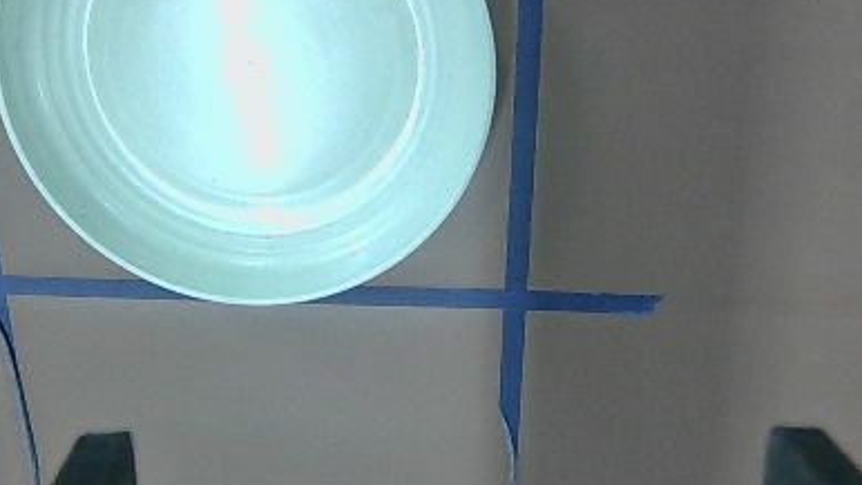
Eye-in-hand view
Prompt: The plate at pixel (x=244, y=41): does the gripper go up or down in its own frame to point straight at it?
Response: up

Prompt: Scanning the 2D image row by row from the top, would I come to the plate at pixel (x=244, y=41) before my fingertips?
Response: yes

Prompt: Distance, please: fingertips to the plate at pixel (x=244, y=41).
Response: about 28.2 centimetres

